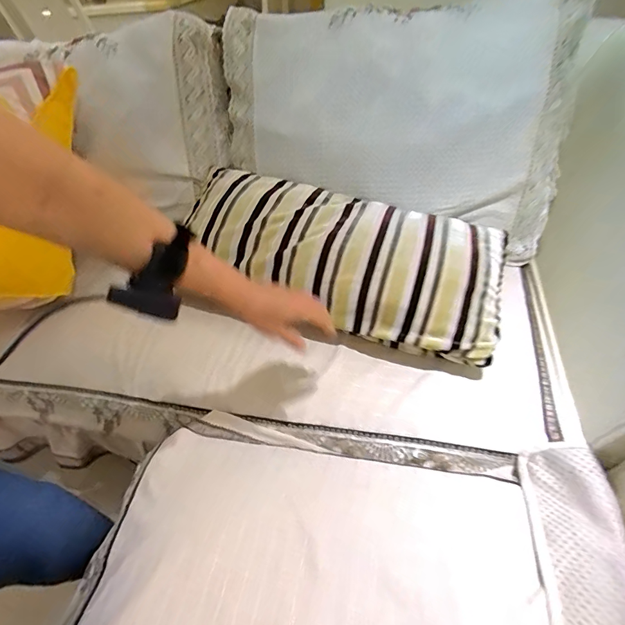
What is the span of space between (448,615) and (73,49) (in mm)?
1342

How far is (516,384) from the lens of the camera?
67.3 centimetres

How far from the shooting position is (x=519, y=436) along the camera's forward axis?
613mm

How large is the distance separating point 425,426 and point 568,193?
0.914 metres

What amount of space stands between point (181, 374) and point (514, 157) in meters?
0.830

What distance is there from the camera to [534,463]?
0.577 m

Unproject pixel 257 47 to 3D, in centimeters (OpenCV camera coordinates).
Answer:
(-12.2, -58.8, 85.1)

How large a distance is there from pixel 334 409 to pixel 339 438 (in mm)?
48

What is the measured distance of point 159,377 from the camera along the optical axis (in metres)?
0.737

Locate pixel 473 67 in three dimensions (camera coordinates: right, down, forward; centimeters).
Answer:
(30.6, -46.7, 73.0)

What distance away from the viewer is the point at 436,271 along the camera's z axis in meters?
0.663

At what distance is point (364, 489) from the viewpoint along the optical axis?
56.6cm

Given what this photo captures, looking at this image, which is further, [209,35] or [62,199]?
[209,35]

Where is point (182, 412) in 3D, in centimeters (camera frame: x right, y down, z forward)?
(-24.4, 18.8, 72.3)

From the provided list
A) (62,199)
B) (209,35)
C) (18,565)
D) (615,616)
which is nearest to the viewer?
(62,199)

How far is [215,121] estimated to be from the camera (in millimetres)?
915

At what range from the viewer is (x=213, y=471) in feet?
1.986

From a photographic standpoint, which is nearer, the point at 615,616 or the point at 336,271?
the point at 615,616

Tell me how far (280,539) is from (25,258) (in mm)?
784

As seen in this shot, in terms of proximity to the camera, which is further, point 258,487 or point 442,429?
point 442,429

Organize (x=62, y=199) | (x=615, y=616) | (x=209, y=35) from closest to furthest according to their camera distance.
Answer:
(x=62, y=199), (x=615, y=616), (x=209, y=35)

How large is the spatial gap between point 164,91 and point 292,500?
36.26 inches

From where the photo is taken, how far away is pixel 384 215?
76.1cm
